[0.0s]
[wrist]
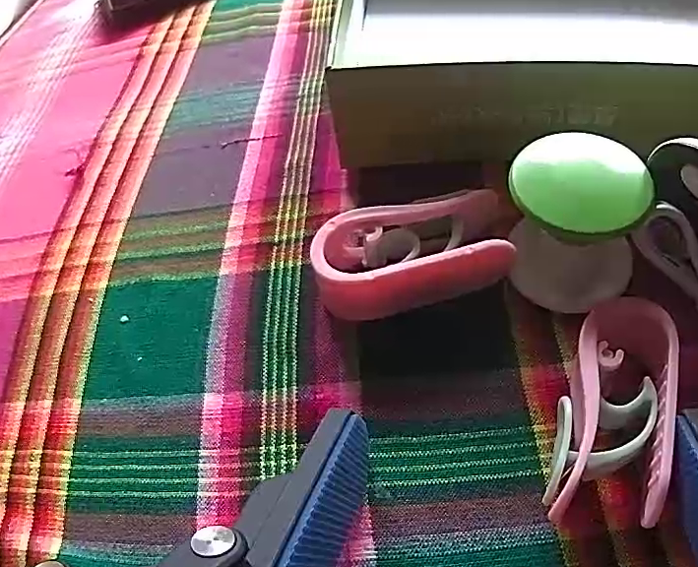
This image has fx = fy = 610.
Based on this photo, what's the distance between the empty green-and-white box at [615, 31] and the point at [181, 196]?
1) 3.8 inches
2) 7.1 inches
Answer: 2)
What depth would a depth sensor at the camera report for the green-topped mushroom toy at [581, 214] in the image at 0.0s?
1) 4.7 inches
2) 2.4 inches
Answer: 1)
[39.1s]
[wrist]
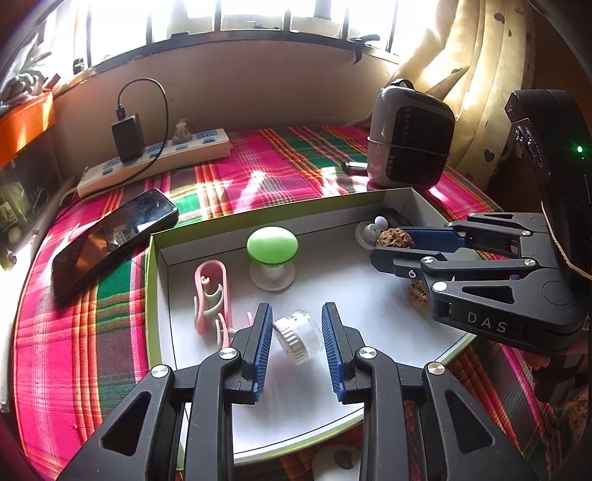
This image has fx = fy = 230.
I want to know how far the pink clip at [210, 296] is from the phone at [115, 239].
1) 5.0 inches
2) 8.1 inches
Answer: 1)
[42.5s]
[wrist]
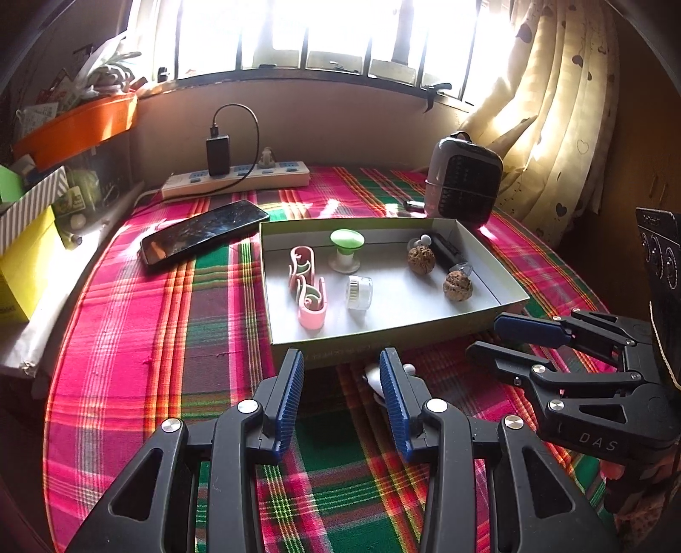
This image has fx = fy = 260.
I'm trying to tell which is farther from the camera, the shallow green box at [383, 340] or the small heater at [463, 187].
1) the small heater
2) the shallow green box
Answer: 1)
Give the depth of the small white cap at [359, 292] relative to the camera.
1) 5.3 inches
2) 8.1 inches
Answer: 2)
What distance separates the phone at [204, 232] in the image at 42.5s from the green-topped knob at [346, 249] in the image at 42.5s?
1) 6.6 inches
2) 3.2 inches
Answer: 1)
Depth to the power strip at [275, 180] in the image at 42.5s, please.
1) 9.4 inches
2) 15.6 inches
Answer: 2)
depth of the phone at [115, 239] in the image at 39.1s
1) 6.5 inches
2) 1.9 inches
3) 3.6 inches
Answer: 1)
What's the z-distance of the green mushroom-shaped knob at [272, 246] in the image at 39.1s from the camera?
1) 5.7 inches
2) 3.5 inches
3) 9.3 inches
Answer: 1)
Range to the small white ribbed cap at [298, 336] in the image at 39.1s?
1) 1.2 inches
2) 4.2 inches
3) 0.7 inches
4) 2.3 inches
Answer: 2)
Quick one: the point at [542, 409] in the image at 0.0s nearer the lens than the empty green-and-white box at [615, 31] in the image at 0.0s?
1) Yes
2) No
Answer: 1)
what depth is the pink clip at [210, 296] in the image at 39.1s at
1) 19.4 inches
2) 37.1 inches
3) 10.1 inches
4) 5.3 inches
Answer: 4)
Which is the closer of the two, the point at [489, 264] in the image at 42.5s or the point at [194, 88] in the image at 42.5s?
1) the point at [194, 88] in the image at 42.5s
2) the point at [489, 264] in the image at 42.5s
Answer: 2)
